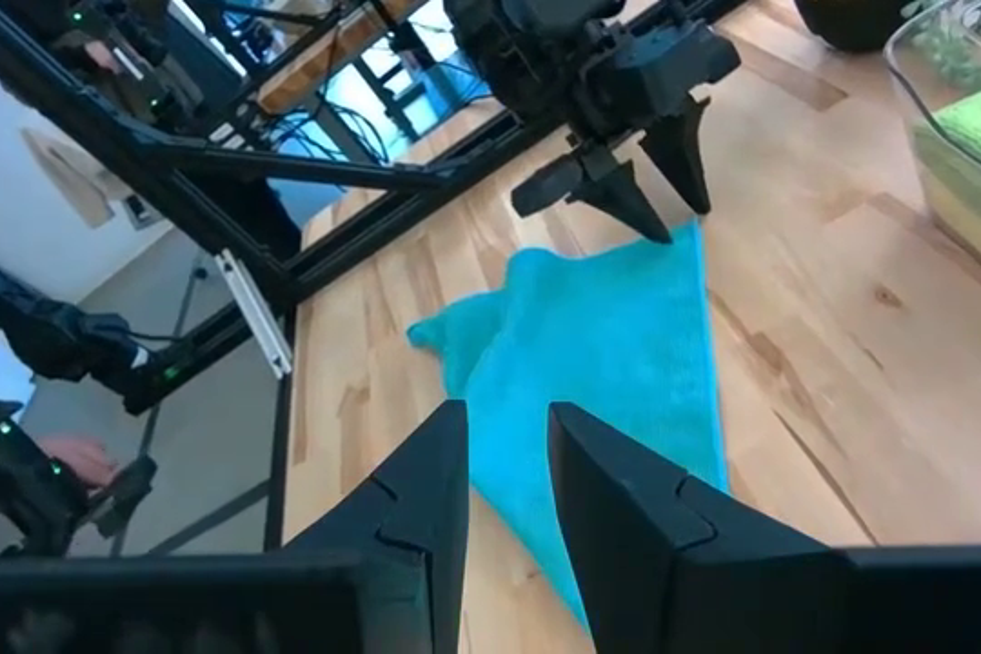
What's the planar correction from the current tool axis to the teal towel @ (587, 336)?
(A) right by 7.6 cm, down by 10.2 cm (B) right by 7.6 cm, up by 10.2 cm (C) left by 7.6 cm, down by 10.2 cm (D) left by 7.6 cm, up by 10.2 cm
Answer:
A
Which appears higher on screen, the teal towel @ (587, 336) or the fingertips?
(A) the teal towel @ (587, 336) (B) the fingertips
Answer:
A
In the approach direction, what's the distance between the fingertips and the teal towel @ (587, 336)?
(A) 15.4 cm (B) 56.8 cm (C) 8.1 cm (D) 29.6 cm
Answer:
D
